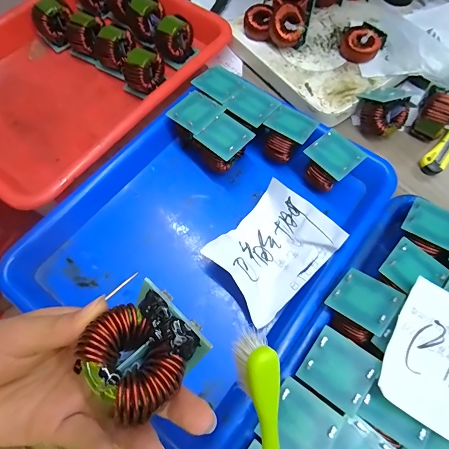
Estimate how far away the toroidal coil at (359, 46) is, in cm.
39.6
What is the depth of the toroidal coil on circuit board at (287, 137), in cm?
36.4
